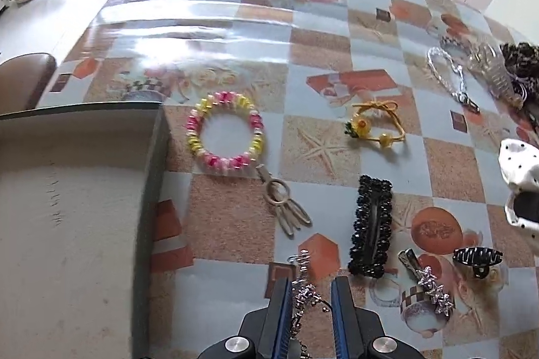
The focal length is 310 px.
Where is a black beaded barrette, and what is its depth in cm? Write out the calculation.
Pixel: (373, 214)
Edges: (353, 224), (391, 229)
Span in pixels = √((391 − 353)² + (229 − 224)²) = 38 px
Physical span ≈ 2.9 cm
Distance = focal length × physical span ÷ span in pixels = 310 × 2.9 ÷ 38 = 23.7 cm
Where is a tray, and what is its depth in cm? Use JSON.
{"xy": [67, 236], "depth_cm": 17.2}
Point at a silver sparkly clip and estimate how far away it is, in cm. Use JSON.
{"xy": [445, 306], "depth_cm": 21.4}
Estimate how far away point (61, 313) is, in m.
0.153
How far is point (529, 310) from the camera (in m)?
0.234
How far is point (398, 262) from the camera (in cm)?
22.5
